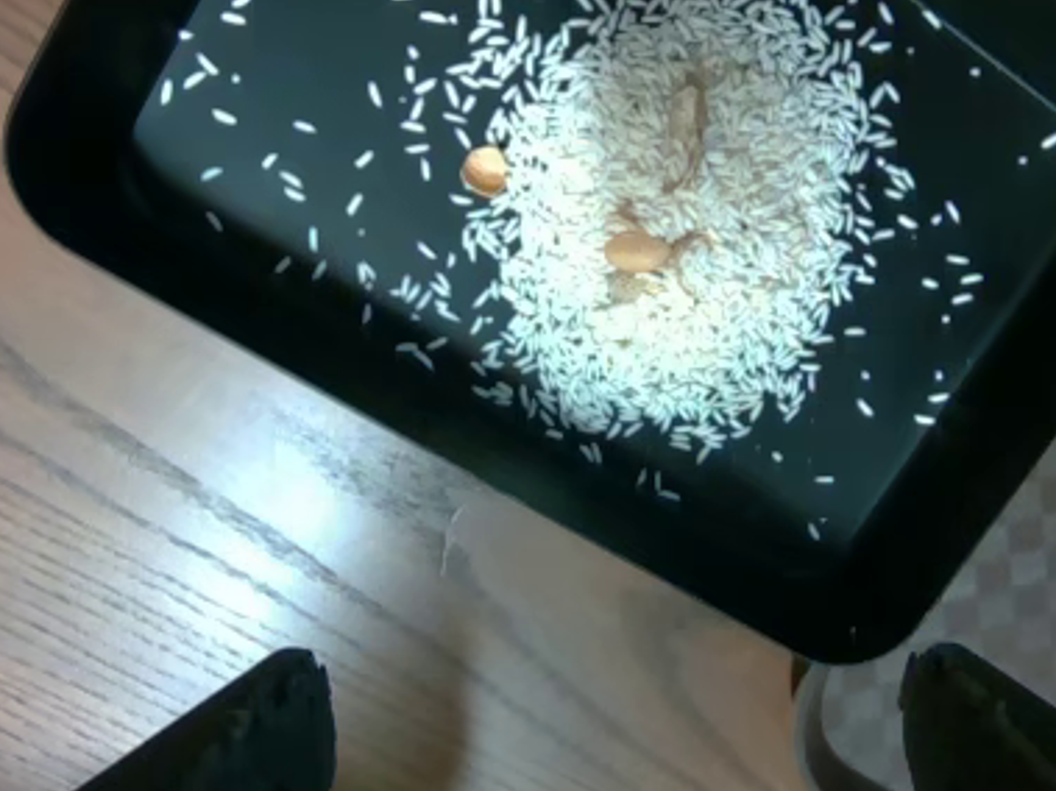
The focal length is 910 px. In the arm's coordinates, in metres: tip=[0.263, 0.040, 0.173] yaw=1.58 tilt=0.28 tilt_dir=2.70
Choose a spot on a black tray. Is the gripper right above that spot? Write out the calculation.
Black tray: at (1010, 71)
Spot straight below the gripper: (531, 364)
Offset right in the picture ≈ 0.142 m
Offset up in the picture ≈ 0.089 m
Picture right, in the arm's axes = (cos(yaw), sin(yaw)) = (cos(1.58), sin(1.58)) = (-0.009, 1.000)
Picture up, in the arm's axes = (-sin(yaw), cos(yaw)) = (-1.000, -0.009)
Move = offset right * picture right + offset up * picture up = 0.142 * (-0.009, 1.000) + 0.089 * (-1.000, -0.009) = (-0.090, 0.141) m
Goal = tip + move = (0.263, 0.040) + (-0.090, 0.141) = (0.173, 0.181) m
Distance to move = sqrt((-0.090)^2 + 0.141^2) = 0.167 m
Lined up (within 0.02 m)? 0.167 >= 0.02, so no
